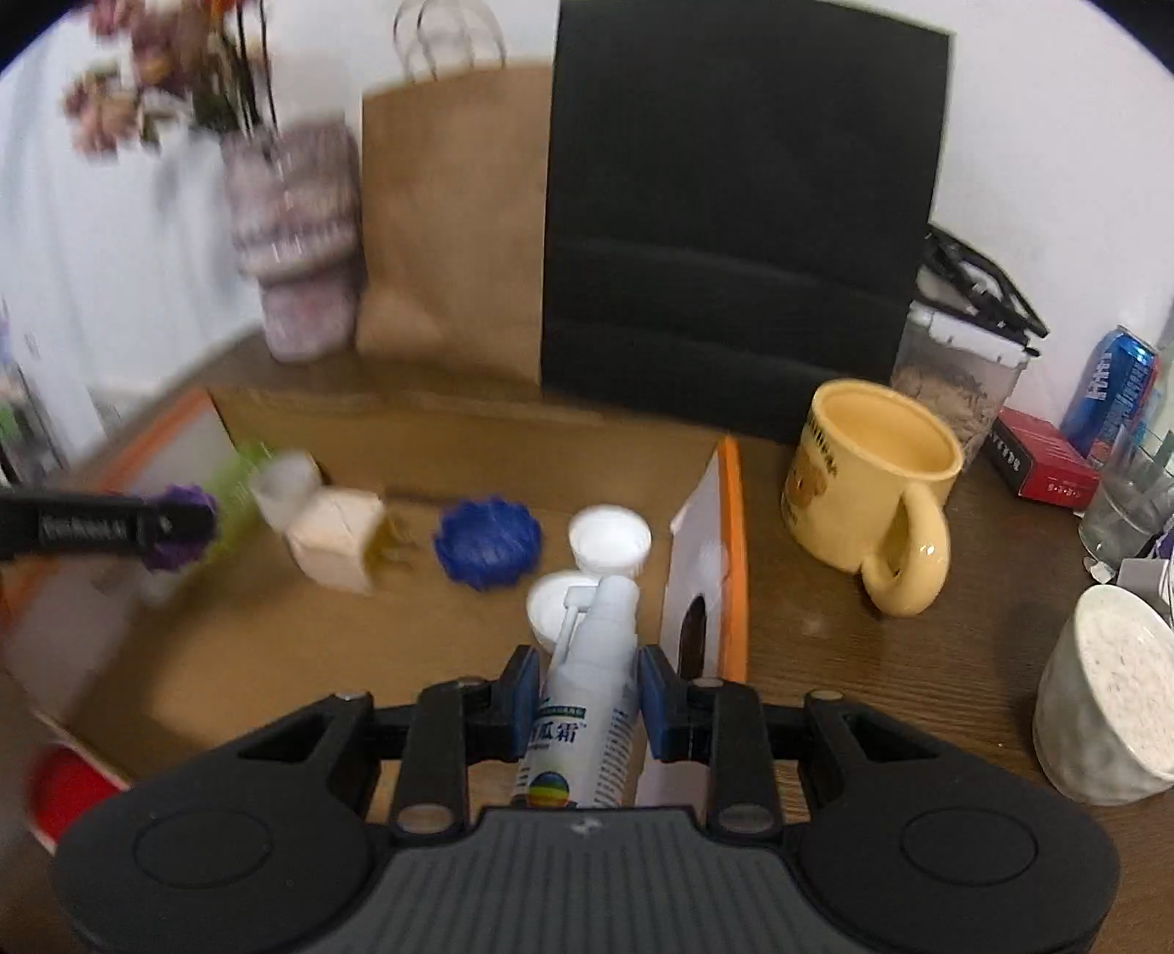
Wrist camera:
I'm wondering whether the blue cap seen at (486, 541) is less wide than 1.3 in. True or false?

False.

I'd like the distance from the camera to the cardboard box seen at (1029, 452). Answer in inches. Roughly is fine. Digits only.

13

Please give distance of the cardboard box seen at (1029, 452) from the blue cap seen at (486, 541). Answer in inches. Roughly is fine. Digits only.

17

